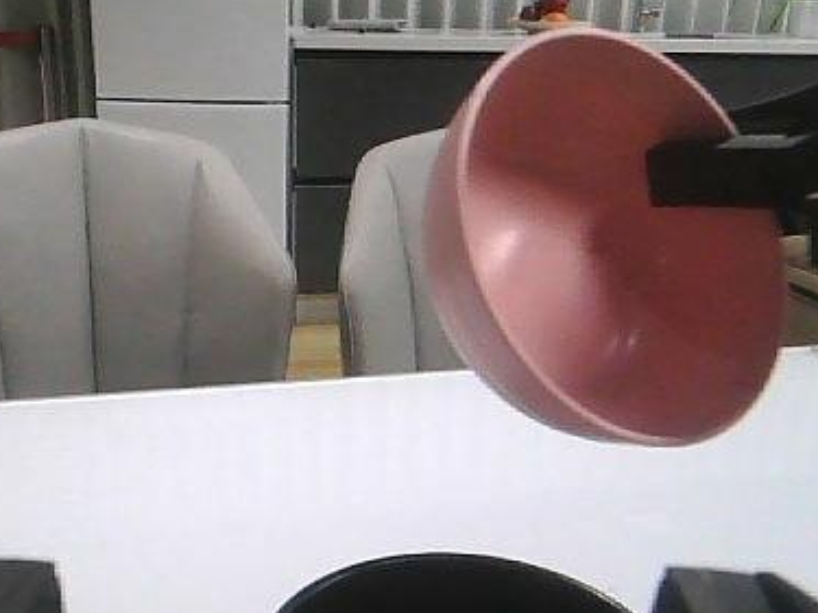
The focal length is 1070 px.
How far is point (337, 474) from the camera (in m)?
0.798
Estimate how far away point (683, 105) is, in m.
0.356
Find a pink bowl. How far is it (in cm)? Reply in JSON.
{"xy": [620, 315], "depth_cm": 37.6}
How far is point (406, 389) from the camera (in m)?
0.971
